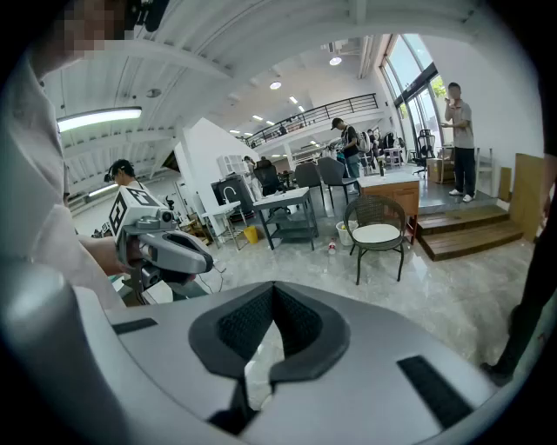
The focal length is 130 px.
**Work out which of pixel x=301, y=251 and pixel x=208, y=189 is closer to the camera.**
Pixel x=301, y=251

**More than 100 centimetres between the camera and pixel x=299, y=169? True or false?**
True

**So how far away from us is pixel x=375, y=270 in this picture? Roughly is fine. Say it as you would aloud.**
One hundred nine centimetres

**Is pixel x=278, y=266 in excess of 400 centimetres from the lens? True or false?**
False

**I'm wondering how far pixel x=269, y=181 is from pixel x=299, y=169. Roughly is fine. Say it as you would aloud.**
Seventy-one centimetres

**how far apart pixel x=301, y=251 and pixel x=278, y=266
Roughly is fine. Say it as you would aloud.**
Thirty-nine centimetres

